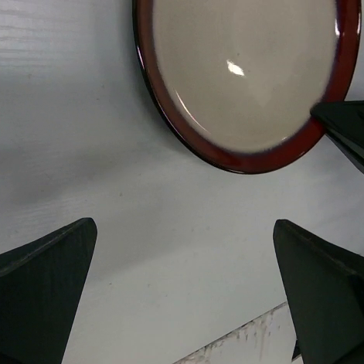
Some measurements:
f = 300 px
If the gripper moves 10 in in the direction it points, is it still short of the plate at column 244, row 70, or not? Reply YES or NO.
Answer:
NO
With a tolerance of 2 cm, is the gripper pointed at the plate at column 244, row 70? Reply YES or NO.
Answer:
NO
